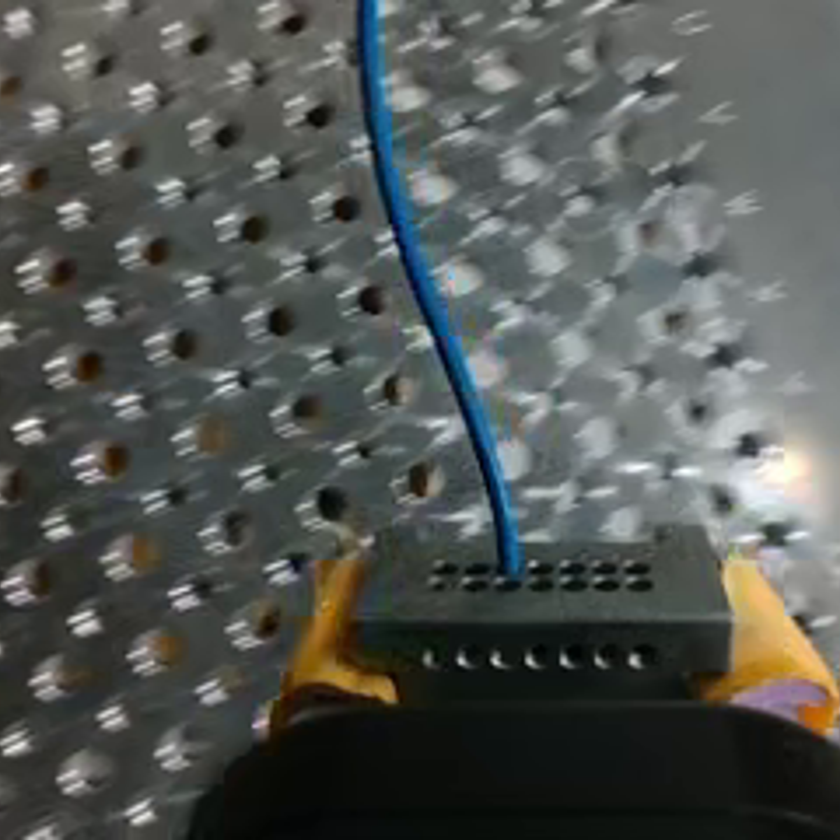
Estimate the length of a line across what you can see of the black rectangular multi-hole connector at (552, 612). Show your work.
Real size ≈ 3.9 cm
Opposite edges: (354, 615), (729, 611)
Size in the image = √((729 - 354)² + (615 - 611)²) = 375 px
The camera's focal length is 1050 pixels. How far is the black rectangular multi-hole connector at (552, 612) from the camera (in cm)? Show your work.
Distance = focal length · real size / size in the image = 1050 · 3.9 / 375 = 10.9 cm
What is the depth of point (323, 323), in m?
0.22
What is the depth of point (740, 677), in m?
0.11
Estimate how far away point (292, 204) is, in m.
0.22
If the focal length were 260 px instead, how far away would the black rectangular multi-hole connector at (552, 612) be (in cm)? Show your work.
Distance = focal length · real size / size in the image = 260 · 3.9 / 375 = 2.7 cm
